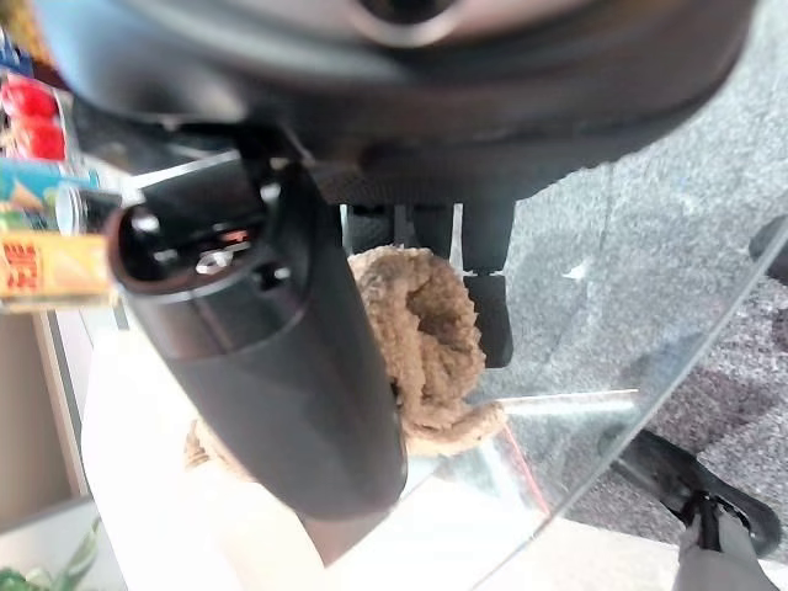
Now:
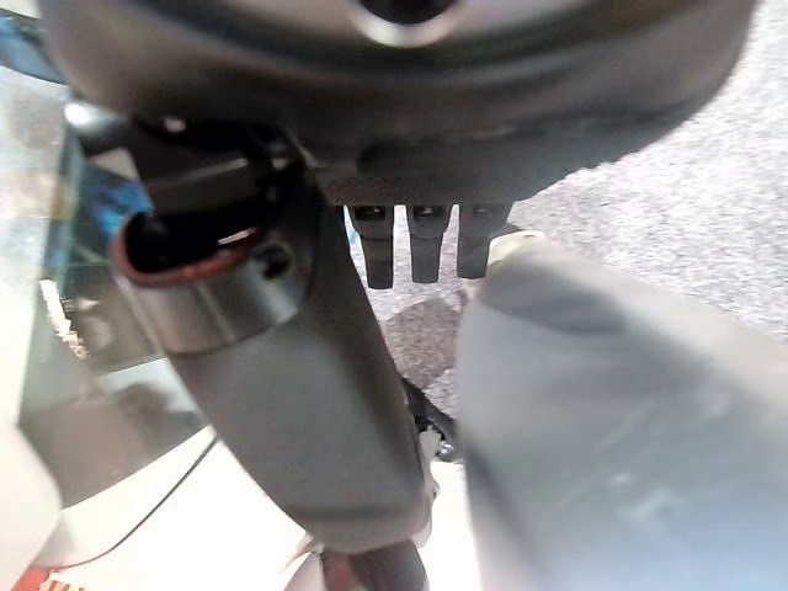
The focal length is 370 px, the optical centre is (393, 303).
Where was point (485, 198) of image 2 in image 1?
on the gripper
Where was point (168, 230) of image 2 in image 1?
on the gripper
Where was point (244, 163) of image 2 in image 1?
on the gripper
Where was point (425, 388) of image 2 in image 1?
[700, 451]
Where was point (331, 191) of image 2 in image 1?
on the gripper
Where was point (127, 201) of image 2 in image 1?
hidden
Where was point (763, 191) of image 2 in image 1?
out of view
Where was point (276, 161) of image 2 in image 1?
on the gripper
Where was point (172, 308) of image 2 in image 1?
on the gripper
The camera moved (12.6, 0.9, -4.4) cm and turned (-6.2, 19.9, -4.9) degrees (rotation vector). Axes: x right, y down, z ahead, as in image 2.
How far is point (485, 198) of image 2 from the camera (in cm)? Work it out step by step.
Match in image 1: it moves with the camera, so can't triangulate
Depth by eye: about 8.0 cm
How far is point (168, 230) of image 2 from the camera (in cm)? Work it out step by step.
Match in image 1: it moves with the camera, so can't triangulate
Depth by eye: about 6.2 cm
